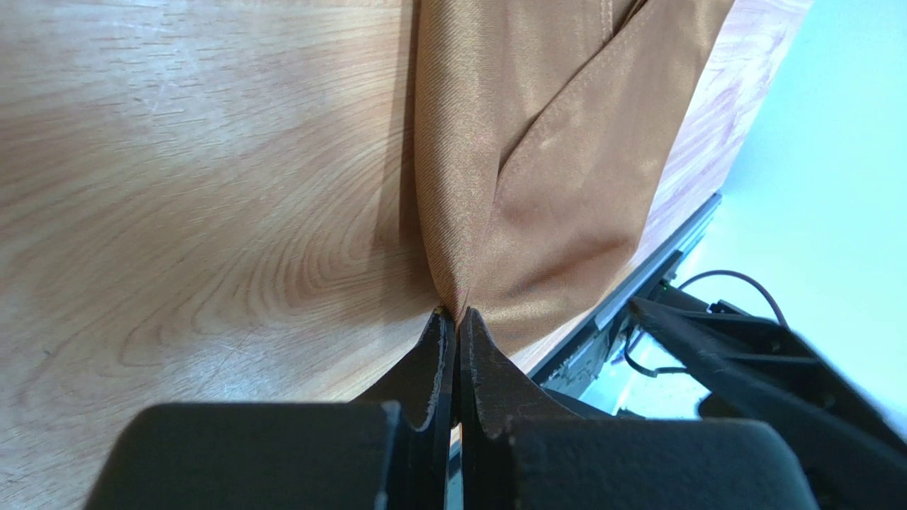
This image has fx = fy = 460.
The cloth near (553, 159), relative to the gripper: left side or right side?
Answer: Right
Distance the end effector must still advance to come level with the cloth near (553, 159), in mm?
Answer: 65 mm
